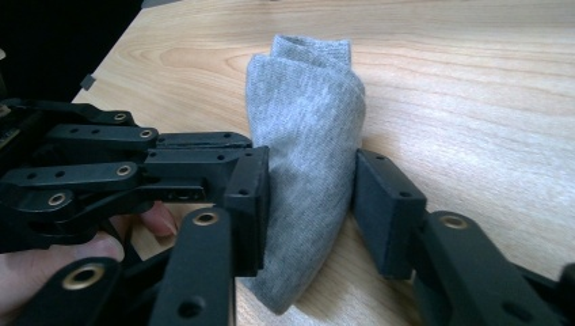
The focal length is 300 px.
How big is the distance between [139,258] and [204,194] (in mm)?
97

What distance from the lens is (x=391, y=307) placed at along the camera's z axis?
91 mm

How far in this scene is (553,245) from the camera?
0.077 metres

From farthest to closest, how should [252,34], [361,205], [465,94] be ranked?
[252,34], [465,94], [361,205]

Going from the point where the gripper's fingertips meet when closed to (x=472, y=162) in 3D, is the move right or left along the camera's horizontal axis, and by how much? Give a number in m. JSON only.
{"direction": "right", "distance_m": 0.052}

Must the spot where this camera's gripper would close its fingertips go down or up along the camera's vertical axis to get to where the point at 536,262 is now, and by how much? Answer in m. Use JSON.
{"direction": "down", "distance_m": 0.020}

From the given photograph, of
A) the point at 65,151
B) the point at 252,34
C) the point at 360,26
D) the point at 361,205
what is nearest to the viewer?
the point at 361,205

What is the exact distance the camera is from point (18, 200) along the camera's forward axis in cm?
9.9

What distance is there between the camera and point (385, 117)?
0.402 ft

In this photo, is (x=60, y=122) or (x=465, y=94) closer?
(x=465, y=94)

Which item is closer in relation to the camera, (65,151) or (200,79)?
(65,151)

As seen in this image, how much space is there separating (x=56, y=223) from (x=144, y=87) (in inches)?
8.84

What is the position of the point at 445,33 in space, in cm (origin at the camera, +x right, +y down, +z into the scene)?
(6.8, -5.5, 12.5)

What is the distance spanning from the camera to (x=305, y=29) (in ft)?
0.602

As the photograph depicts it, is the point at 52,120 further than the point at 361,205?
Yes

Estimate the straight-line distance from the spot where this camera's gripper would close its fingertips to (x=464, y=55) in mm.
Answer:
79

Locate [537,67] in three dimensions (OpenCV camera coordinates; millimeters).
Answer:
(85, -32, 99)

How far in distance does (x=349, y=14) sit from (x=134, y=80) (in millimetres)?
248

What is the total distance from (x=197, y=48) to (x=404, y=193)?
24.8 cm

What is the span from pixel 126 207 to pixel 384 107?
0.357 feet

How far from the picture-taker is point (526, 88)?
97 mm

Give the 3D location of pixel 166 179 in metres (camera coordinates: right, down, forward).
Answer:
(-0.042, 0.006, 0.102)

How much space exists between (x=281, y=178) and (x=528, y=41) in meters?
0.101

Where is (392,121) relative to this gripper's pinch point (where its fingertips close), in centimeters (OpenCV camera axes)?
(3.4, -2.3, 0.7)

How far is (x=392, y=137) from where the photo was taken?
117mm

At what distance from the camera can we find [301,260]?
0.086 m

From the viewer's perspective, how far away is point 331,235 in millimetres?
90
